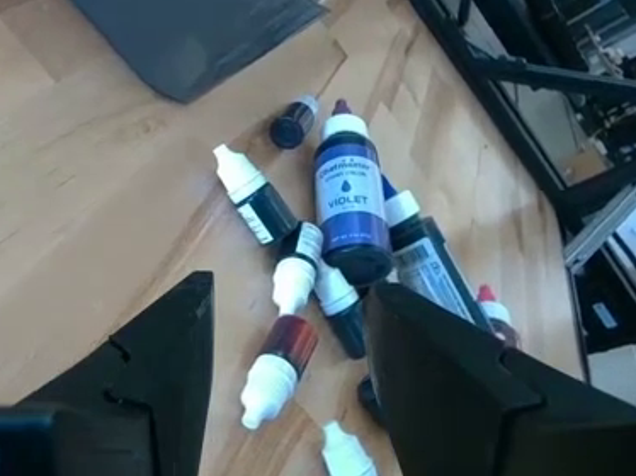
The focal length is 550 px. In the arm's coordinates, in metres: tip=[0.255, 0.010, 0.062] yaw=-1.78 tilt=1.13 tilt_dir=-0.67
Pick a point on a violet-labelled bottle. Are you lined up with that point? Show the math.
Violet-labelled bottle: at (347, 199)
Spot straight below the gripper: (92, 382)
Offset right in the picture ≈ 0.106 m
Offset up in the picture ≈ 0.103 m
Picture right, in the arm's axes = (cos(yaw), sin(yaw)) = (cos(-1.78), sin(-1.78)) = (-0.208, -0.978)
Picture up, in the arm's axes = (-sin(yaw), cos(yaw)) = (0.978, -0.208)
Move = offset right · picture right + offset up · picture up = 0.106 · (-0.208, -0.978) + 0.103 · (0.978, -0.208) = (0.079, -0.125) m
Goal = tip + move = (0.255, 0.010) + (0.079, -0.125) = (0.334, -0.115) m
Length of the move = √(0.079² + (-0.125)²) = 0.148 m
Lined up (within 0.02 m)? 0.148 ≥ 0.02, so no
